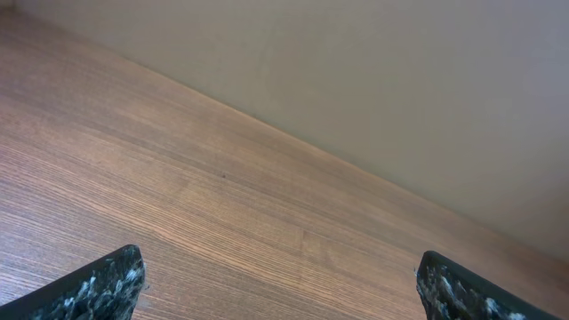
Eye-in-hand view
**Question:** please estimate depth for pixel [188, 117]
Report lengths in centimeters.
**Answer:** 50 cm

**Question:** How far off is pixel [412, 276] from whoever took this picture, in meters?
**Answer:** 0.42 m

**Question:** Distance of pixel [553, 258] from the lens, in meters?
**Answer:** 0.74 m

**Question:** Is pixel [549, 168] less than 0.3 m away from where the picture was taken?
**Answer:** Nope

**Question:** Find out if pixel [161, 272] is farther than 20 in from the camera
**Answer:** Nope

